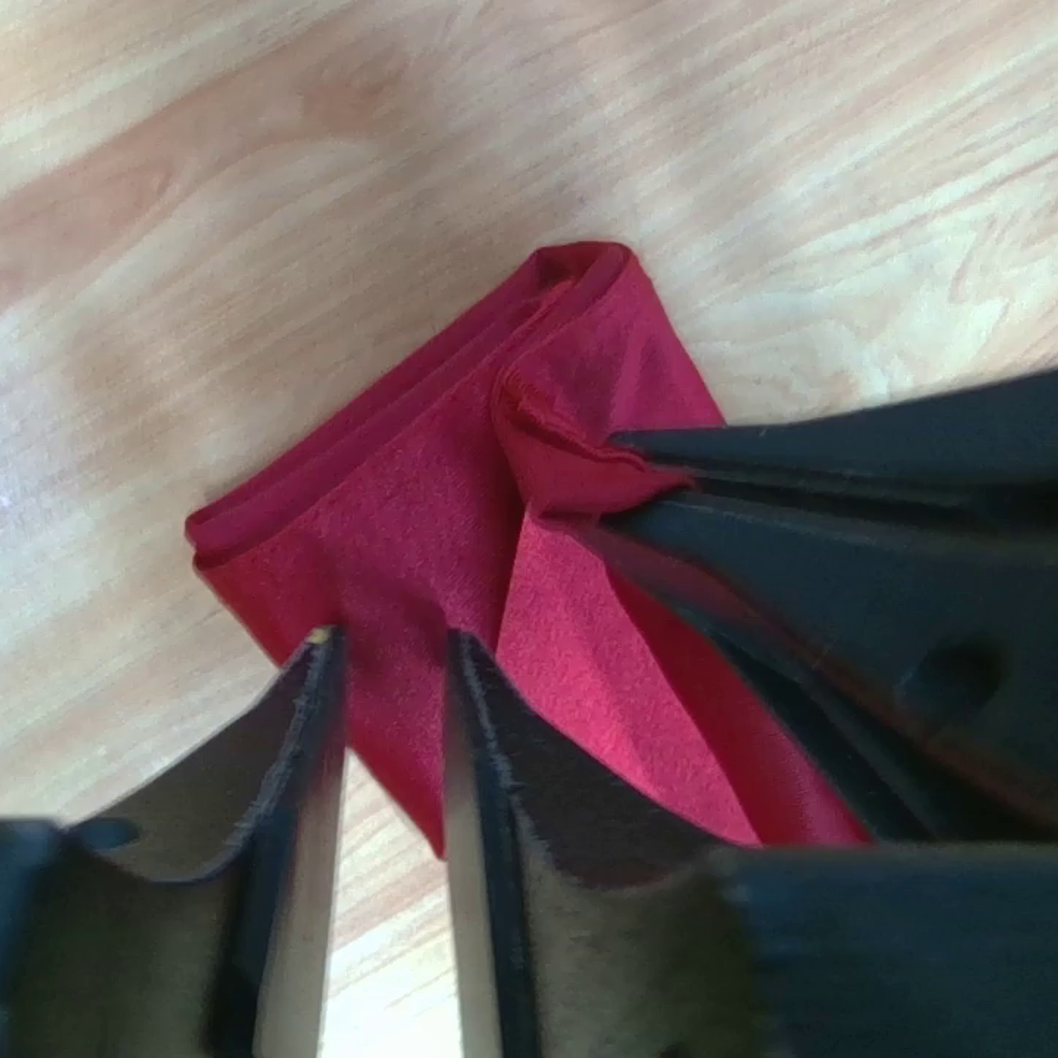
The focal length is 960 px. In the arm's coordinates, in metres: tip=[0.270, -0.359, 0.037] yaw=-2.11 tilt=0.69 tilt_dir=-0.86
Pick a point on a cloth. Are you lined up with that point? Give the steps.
Cloth: at (390, 538)
Going straight down, the gripper lands at: (379, 637)
Error right in the picture ≈ 0.001 m
Error up in the picture ≈ 0.017 m
Picture right, in the arm's axes = (cos(yaw), sin(yaw)) = (cos(-2.11), sin(-2.11)) = (-0.513, -0.858)
Picture up, in the arm's axes = (-sin(yaw), cos(yaw)) = (0.858, -0.513)
Move = error right × picture right + error up × picture up = 0.001 × (-0.513, -0.858) + 0.017 × (0.858, -0.513) = (0.014, -0.010) m
New position = tip + move = (0.270, -0.359) + (0.014, -0.010) = (0.284, -0.369) m
Length of the move = √(0.014² + (-0.010)²) = 0.017 m
Lined up (within 0.02 m)? 0.017 < 0.02, so yes
